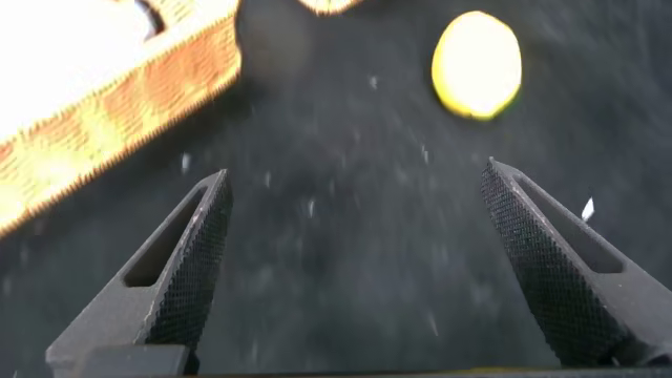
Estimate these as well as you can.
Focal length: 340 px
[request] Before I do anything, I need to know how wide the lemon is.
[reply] 7.2cm
